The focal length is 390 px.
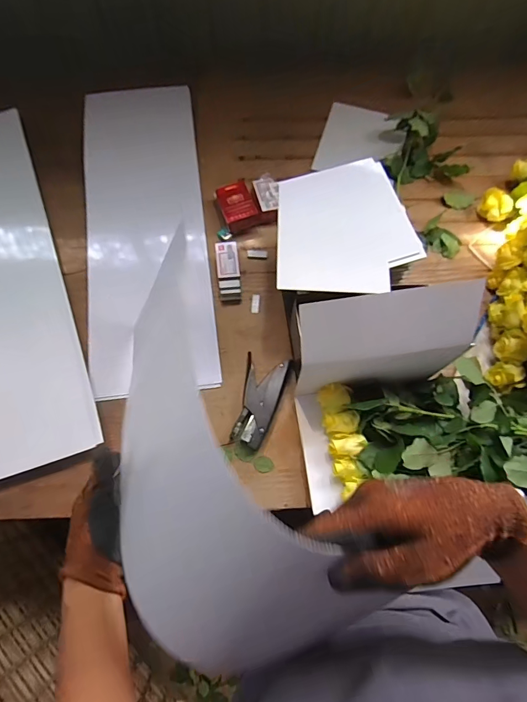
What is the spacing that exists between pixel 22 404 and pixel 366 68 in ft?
3.408

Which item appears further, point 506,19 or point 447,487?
point 506,19

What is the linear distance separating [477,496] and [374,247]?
0.416m

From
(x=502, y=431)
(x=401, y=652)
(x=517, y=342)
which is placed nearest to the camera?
(x=401, y=652)

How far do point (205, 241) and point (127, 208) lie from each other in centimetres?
16.7

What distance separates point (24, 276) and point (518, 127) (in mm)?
1115

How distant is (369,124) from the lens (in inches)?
33.07

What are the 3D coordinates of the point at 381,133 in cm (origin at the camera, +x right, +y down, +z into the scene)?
(23.6, -42.6, 83.6)

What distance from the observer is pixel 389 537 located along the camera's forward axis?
0.236 m

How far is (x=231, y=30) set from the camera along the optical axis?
92.4 centimetres

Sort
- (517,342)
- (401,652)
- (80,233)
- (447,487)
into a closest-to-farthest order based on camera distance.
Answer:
(447,487)
(401,652)
(517,342)
(80,233)

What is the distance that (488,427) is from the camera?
0.530m

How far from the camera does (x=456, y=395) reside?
0.626 meters

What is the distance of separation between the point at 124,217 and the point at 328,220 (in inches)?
15.06

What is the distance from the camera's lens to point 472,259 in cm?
73.9

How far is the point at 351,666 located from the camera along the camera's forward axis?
0.318 m

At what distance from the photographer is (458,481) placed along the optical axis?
26.2 cm

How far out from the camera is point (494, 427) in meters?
0.522

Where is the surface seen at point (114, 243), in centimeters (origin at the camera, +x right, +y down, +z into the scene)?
(-26.6, -18.7, 71.8)

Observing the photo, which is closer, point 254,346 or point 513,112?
point 254,346

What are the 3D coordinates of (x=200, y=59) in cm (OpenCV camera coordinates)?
(-14.0, -63.7, 94.2)

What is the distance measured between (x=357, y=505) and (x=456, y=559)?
0.217ft
